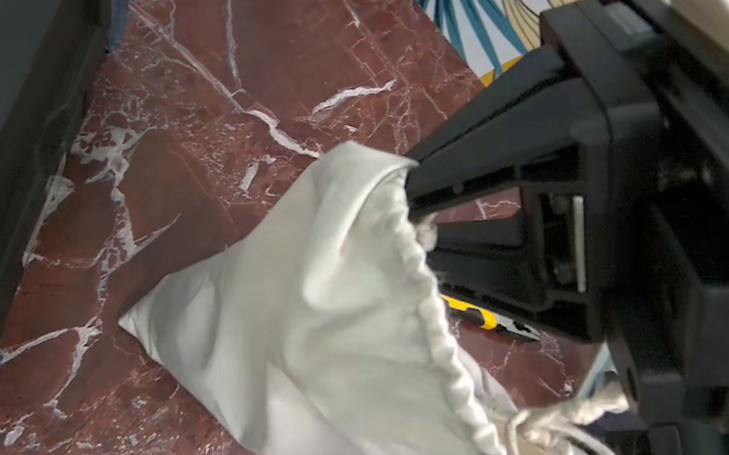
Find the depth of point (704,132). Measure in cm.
10.7 centimetres
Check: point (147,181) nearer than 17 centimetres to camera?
nope
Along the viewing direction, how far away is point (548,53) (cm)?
14.2 centimetres
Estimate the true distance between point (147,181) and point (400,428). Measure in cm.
32.1 centimetres
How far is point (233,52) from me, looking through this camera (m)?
0.487 metres
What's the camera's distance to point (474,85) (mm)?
661 millimetres
